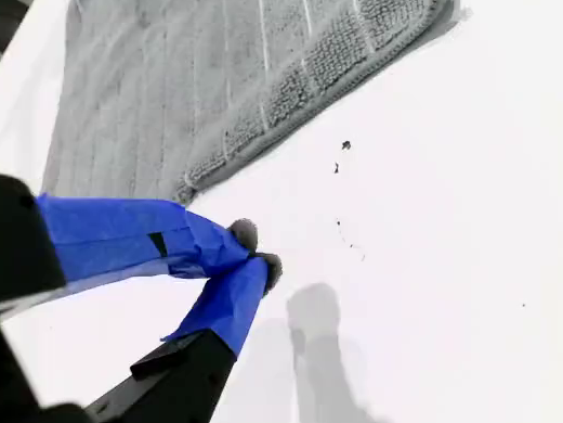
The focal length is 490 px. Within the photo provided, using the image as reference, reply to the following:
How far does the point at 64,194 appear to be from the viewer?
36.5 cm

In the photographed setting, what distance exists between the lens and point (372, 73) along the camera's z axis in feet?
0.597

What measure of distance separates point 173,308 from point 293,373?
0.077 m

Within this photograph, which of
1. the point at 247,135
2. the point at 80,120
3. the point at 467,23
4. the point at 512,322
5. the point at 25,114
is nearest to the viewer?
the point at 512,322

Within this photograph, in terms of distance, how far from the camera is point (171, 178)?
253 millimetres

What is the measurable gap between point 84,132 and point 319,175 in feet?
0.831

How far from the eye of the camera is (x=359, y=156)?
0.173 metres

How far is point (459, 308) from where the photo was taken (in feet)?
0.429

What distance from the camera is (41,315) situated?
31.5cm

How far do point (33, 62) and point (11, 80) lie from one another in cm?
7.7

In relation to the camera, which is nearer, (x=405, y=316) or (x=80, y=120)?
(x=405, y=316)

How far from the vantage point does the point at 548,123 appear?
13.1 centimetres

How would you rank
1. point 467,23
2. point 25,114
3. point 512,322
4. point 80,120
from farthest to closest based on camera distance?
point 25,114, point 80,120, point 467,23, point 512,322

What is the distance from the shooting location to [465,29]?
15.9cm

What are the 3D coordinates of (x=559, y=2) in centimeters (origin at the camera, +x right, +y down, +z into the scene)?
(8.0, -6.0, 13.9)

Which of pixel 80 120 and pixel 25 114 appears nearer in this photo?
pixel 80 120

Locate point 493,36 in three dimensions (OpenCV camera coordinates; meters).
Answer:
(0.066, -0.055, 0.151)

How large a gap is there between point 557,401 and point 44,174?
16.07 inches

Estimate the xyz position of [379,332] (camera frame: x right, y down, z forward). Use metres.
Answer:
(0.029, 0.036, 0.145)

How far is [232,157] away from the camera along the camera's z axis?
218 mm

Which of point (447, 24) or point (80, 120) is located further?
point (80, 120)

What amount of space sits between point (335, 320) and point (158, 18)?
26.7 cm

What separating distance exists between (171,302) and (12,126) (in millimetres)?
442
